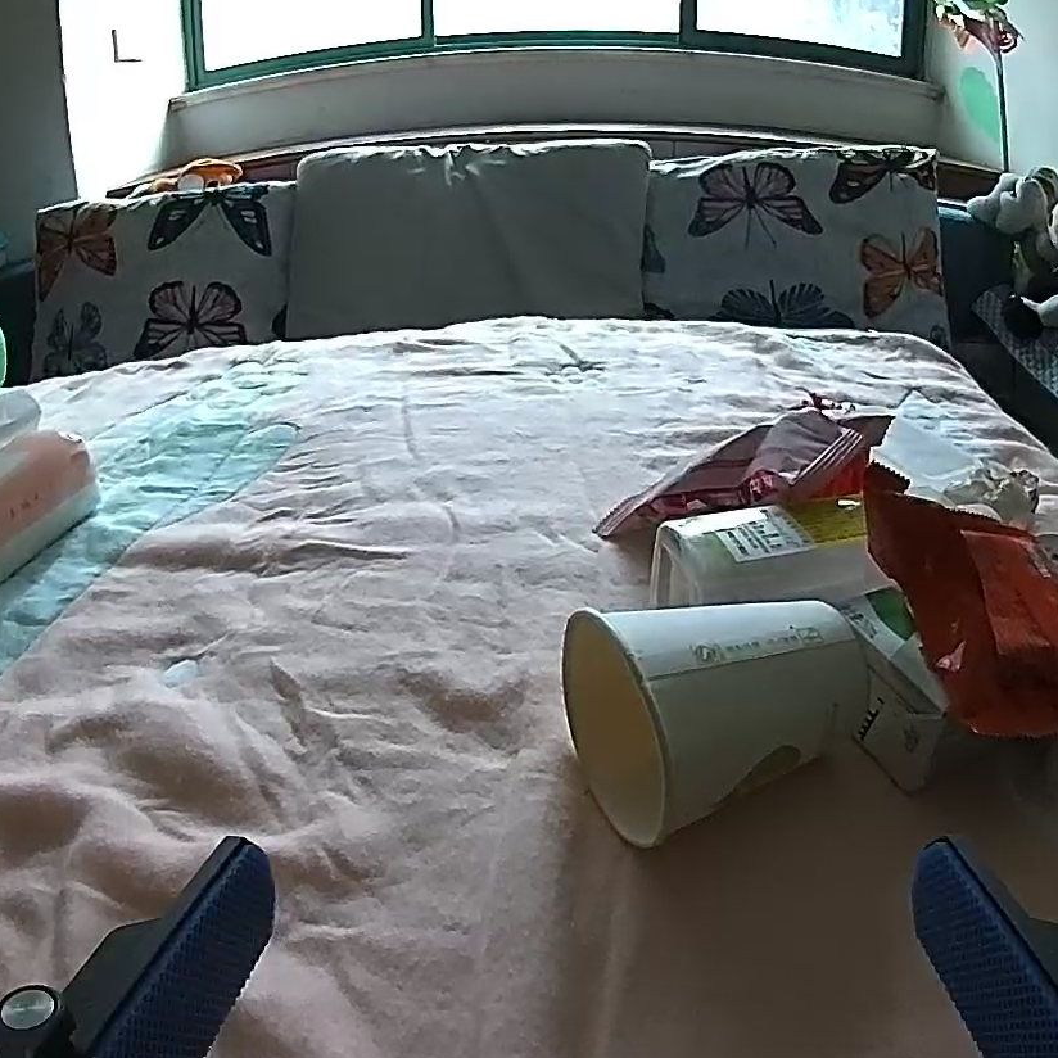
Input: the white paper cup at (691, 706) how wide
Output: 60 mm
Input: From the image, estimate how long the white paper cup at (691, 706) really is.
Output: 97 mm
